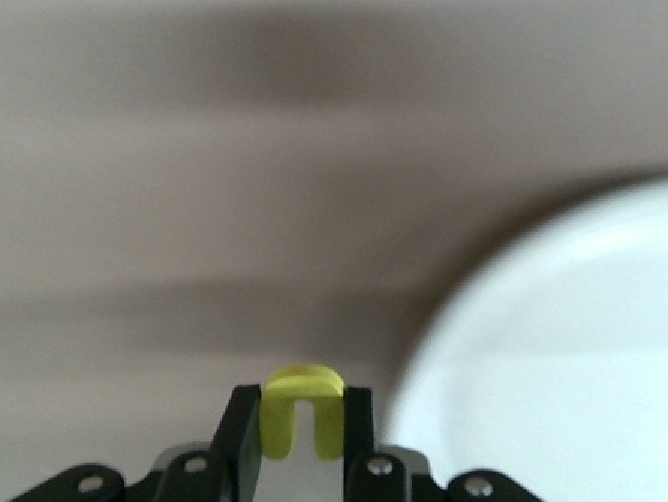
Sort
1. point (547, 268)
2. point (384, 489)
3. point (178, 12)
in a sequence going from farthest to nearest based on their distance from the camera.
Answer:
point (547, 268)
point (178, 12)
point (384, 489)

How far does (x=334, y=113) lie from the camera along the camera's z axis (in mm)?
180

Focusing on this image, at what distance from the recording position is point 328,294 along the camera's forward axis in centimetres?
20.7

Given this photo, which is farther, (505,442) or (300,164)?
(505,442)

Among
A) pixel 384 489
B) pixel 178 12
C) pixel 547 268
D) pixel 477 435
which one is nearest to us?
pixel 384 489

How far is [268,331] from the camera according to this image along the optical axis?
0.703 ft

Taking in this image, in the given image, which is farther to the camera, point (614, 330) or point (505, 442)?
point (505, 442)

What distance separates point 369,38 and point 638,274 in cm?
12.1

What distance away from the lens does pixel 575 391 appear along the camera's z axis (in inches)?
8.58

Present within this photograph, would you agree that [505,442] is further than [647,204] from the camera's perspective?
Yes

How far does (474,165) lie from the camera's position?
186mm

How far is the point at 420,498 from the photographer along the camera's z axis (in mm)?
117

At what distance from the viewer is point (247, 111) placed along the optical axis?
18.1cm

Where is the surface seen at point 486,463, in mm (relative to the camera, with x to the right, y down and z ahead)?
(60, 83, 232)

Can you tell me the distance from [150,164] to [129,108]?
1.9cm

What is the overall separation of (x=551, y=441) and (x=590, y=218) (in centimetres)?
9.4

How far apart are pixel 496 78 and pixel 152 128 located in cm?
10.9

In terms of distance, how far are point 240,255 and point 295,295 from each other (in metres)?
0.024

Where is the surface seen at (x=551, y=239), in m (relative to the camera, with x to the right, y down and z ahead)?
(0.073, -0.004, 0.192)

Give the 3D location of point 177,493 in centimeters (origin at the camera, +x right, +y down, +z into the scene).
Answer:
(-3.0, 4.6, 11.3)

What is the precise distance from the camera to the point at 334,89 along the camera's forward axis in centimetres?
17.7

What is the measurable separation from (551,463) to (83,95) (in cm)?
21.8

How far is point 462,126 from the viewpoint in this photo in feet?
0.593
